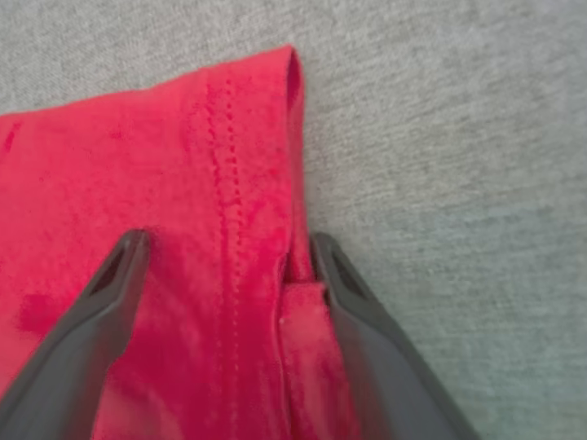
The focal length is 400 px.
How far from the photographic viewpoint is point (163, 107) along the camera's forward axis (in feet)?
0.32

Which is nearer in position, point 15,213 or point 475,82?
point 475,82

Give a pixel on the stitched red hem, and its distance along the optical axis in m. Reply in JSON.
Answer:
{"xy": [262, 157], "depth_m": 0.092}

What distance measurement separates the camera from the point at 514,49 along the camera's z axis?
8.4 centimetres

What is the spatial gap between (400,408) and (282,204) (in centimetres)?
4.5

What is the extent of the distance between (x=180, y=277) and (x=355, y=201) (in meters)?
0.05

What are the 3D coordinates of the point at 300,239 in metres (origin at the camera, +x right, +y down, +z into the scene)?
(0.001, 0.004, 0.092)

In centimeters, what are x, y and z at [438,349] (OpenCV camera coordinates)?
(3.1, 2.8, 9.5)

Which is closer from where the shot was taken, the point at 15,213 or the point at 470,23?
the point at 470,23

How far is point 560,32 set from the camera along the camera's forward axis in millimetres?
82

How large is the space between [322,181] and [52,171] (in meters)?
0.08

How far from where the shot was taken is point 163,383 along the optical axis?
101 millimetres

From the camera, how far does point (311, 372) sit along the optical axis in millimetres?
90

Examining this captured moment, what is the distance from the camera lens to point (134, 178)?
10.0 centimetres

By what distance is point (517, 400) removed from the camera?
0.306ft

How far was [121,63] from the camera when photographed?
10.5cm

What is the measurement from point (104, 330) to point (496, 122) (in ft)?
0.28
